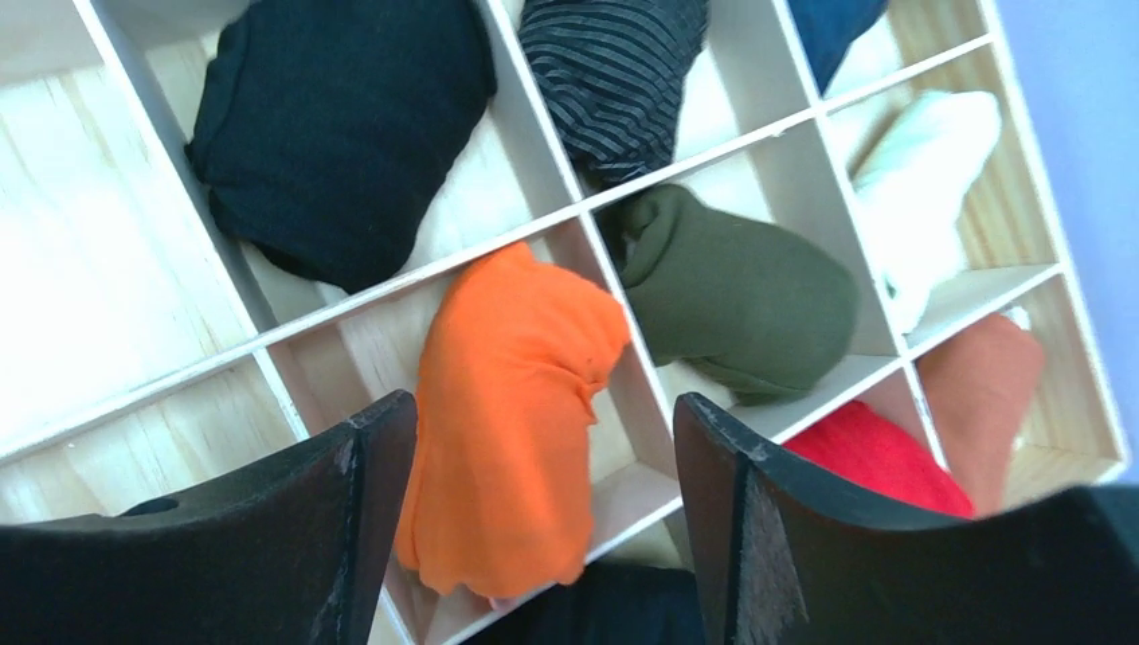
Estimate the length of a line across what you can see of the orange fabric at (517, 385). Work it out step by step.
Physical span ≈ 10.1 cm
Endpoints: (476, 593), (542, 262)
Span in pixels = sqrt((542 - 476)^2 + (593 - 262)^2) = 338 px
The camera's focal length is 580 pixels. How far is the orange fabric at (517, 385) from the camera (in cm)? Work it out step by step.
Distance = focal length * physical span / span in pixels = 580 * 10.1 / 338 = 17.3 cm
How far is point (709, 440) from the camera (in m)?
0.10
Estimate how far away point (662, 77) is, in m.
0.21
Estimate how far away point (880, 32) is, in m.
0.29
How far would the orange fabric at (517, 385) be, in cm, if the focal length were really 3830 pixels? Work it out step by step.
Distance = focal length * physical span / span in pixels = 3830 * 10.1 / 338 = 114.4 cm
